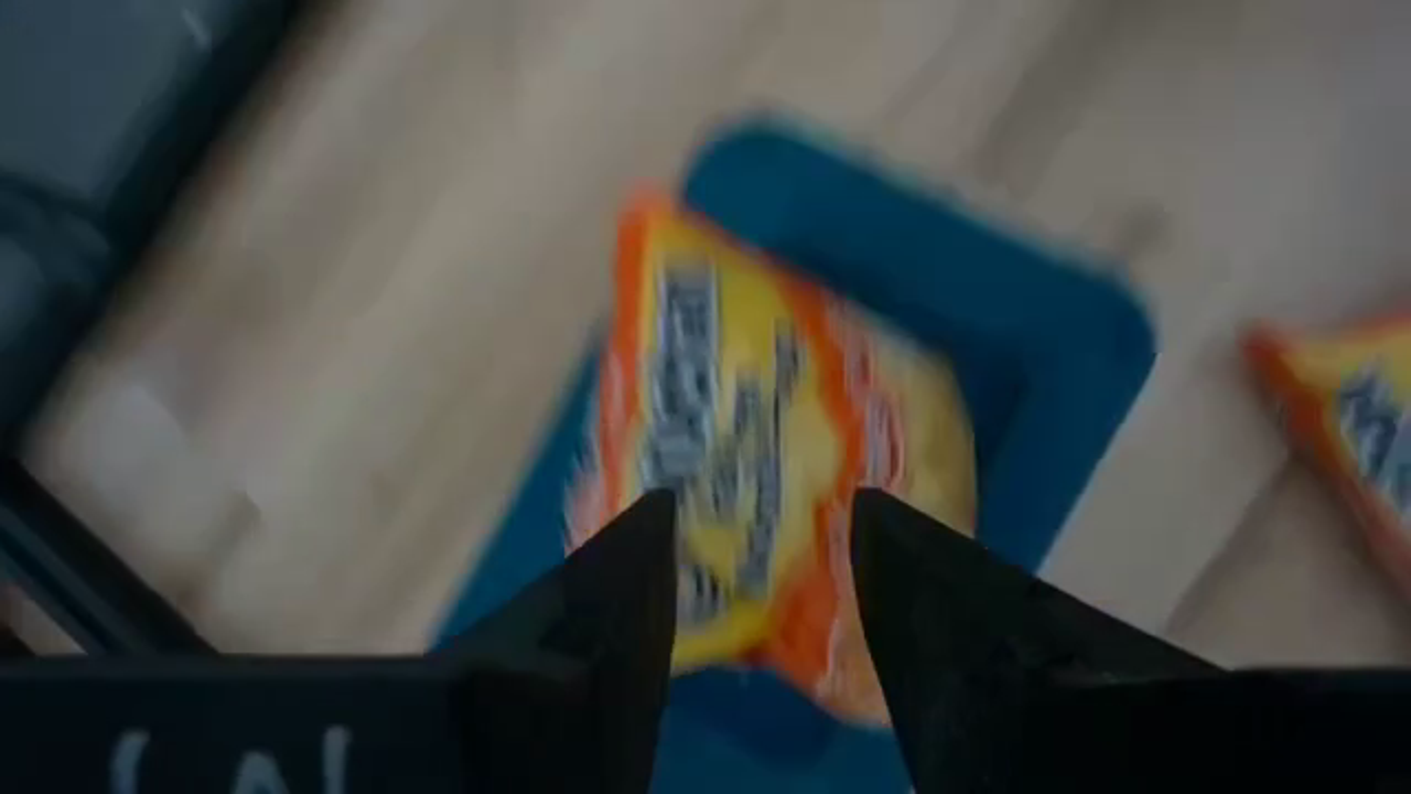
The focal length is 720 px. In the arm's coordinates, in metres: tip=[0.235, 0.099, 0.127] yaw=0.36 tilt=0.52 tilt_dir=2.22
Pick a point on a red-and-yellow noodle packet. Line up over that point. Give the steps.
Red-and-yellow noodle packet: pixel (772, 406)
Going straight down, the gripper lands at: (808, 518)
Gap right in the image ≈ -0.004 m
Gap up in the image ≈ 0.024 m
Image right, in the arm's axes = (cos(yaw), sin(yaw)) = (cos(0.36), sin(0.36)) = (0.936, 0.352)
Image up, in the arm's axes = (-sin(yaw), cos(yaw)) = (-0.352, 0.936)
Move = gap right × image right + gap up × image up = -0.004 × (0.936, 0.352) + 0.024 × (-0.352, 0.936) = (-0.012, 0.021) m
New position = tip + move = (0.235, 0.099) + (-0.012, 0.021) = (0.223, 0.120) m
Distance to move = √((-0.012)² + 0.021²) = 0.024 m
Lined up to begin with (within 0.02 m)? 0.024 ≥ 0.02, so no
